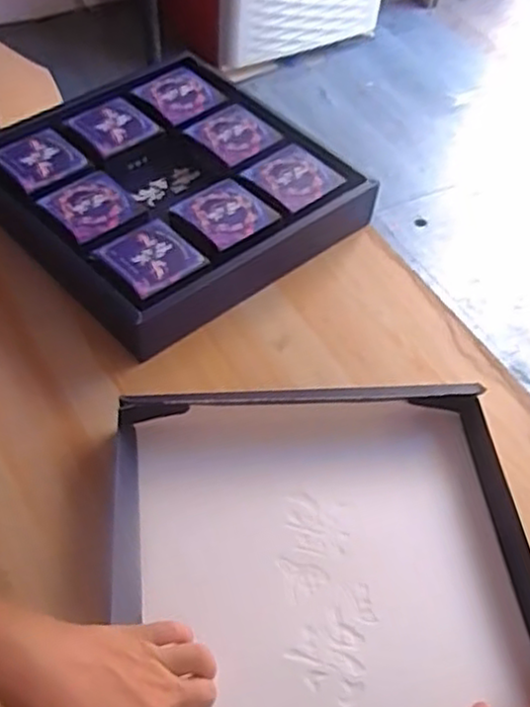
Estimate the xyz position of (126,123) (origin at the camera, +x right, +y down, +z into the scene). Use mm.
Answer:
(-167, -265, 880)

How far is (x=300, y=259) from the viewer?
81.5 cm

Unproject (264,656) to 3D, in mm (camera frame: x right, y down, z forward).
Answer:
(0, 239, 505)

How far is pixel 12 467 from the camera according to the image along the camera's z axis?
606 millimetres

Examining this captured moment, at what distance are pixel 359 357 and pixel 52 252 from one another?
34.8 cm

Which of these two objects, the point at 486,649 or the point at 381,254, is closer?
the point at 486,649

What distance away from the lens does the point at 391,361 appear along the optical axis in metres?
0.732

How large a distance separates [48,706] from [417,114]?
2.663 m

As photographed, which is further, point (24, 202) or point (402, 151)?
point (402, 151)

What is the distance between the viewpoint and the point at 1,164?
2.641ft

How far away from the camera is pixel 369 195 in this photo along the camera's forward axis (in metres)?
0.837

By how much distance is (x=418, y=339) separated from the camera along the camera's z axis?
2.467 ft

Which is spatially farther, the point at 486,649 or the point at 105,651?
the point at 486,649

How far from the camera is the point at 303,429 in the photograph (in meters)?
0.656

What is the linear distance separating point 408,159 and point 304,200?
180.3 cm

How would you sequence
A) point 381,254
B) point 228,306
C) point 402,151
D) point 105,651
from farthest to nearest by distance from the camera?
point 402,151 > point 381,254 > point 228,306 > point 105,651

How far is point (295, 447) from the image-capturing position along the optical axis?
63.9 centimetres

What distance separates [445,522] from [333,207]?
37.7 centimetres

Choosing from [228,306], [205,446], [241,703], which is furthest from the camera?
[228,306]

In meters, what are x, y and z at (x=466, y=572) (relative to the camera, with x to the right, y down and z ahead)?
(0.178, 0.193, 0.582)

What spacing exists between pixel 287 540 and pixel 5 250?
46.9 cm

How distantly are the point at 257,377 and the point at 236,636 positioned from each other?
10.96 inches

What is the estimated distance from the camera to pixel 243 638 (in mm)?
515
